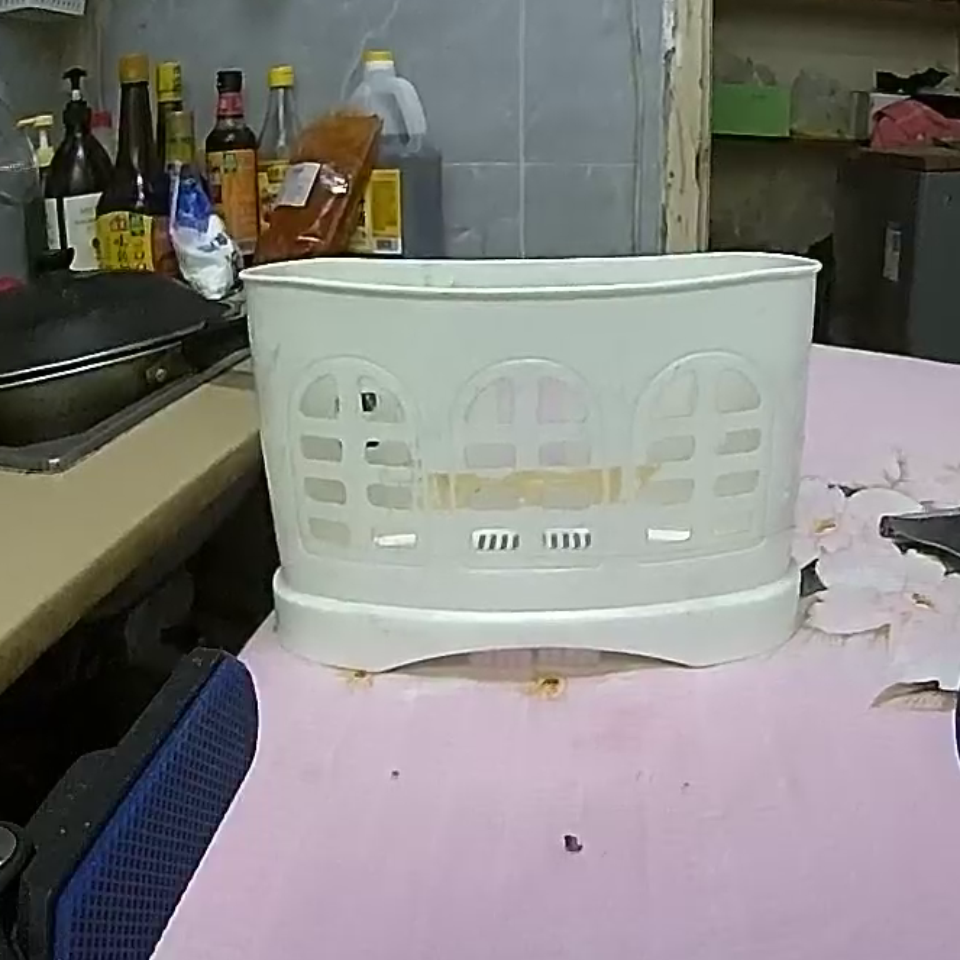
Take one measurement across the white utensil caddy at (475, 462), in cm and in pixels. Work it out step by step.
Real size ≈ 17.6 cm
Opposite edges: (265, 465), (801, 459)
Size in the image = sqrt((801 - 265)^2 + (465 - 459)^2) = 536 px
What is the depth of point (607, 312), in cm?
25.1
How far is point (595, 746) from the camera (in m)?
0.247
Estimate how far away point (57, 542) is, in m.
0.350
